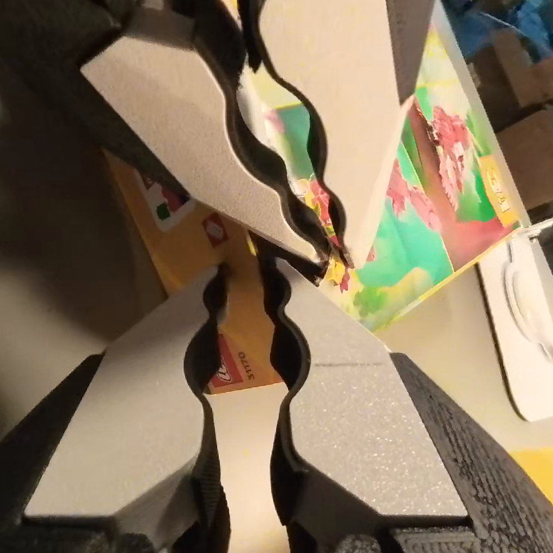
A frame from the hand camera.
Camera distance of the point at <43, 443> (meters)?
Estimated at 0.071 meters.
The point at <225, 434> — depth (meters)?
0.181 meters, roughly.
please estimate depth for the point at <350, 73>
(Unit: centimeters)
I'd say 10.0 centimeters.
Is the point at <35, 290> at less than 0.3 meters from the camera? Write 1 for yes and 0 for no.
1
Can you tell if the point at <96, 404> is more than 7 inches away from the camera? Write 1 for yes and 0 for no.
0
